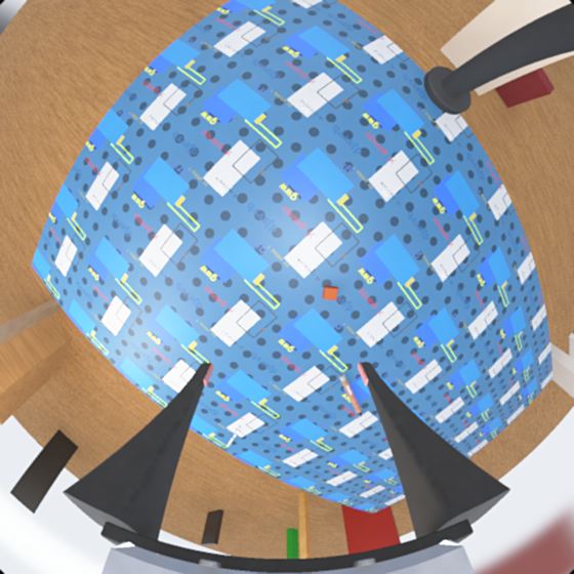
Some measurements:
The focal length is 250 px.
If you measured straight from the pen seen at (x=350, y=394) to the block seen at (x=330, y=292) with a ruler, what would you get, in cm? No need to be exact. -> A straight line from the pen seen at (x=350, y=394) to the block seen at (x=330, y=292) would be 20 centimetres long.
What is the Euclidean distance between the spot at (x=44, y=304) and the spot at (x=252, y=145), in cm? No need to be exact. -> The actual distance between the spot at (x=44, y=304) and the spot at (x=252, y=145) is close to 157 centimetres.
How far from the camera would you say the spot at (x=138, y=208) is, in cm? No need to be exact. -> The estimated depth of the spot at (x=138, y=208) from the camera is 33 centimetres.
Which has the larger distance to the camera, the block seen at (x=330, y=292) or the pen seen at (x=350, y=394)? -> Looking at the block seen at (x=330, y=292) and the pen seen at (x=350, y=394), the one further back is the pen.
The spot at (x=252, y=145) — depth, in cm? No need to be exact. -> The spot at (x=252, y=145) is at a depth of 31 centimetres.
Can you measure the spot at (x=372, y=251) to the spot at (x=291, y=60), in cm? No need to be exact. -> The straight-line distance between the spot at (x=372, y=251) and the spot at (x=291, y=60) is 32 centimetres.
Give me the range from the camera to the spot at (x=44, y=304). Report lengths in cm. No need to be exact. -> The spot at (x=44, y=304) has a depth from the camera of 98 centimetres.
Which object, the spot at (x=229, y=231) or the spot at (x=198, y=474), has more distance to the camera? -> When the spot at (x=229, y=231) and the spot at (x=198, y=474) are compared by camera distance, the farther is the spot at (x=198, y=474).
